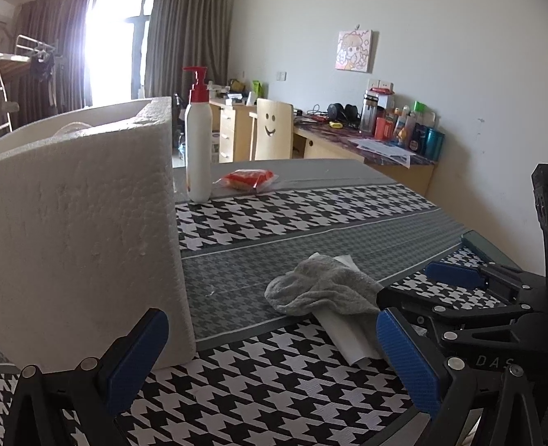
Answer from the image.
Pixel (293, 354) has a depth from the camera of 7.0 inches.
Seen from the camera, pixel (390, 237) lies at a depth of 13.5 inches.
The z-distance from the camera to pixel (151, 291) is 4.3 inches.
